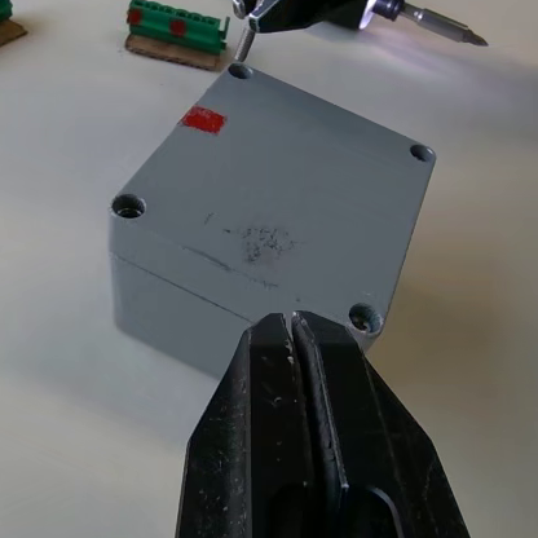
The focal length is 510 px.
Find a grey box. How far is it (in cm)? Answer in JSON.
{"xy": [166, 311], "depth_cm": 14.2}
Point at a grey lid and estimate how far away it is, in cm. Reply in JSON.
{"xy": [279, 175], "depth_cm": 14.1}
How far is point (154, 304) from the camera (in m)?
0.142
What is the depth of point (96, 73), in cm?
22.9
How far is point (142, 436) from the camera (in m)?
0.145
